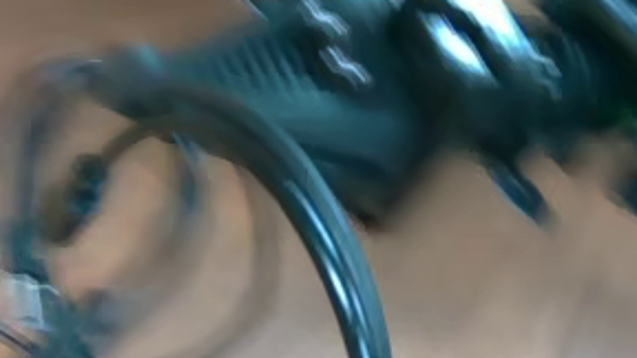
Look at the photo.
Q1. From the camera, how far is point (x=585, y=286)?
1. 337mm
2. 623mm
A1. 2. 623mm

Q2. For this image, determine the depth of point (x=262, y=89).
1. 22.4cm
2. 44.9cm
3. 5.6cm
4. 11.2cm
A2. 1. 22.4cm

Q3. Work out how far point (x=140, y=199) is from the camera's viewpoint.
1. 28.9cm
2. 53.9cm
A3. 2. 53.9cm

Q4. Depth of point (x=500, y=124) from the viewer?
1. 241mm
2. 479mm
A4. 1. 241mm

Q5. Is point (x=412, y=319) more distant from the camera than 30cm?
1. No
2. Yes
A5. 2. Yes

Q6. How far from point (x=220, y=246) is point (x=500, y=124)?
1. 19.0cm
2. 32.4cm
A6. 2. 32.4cm

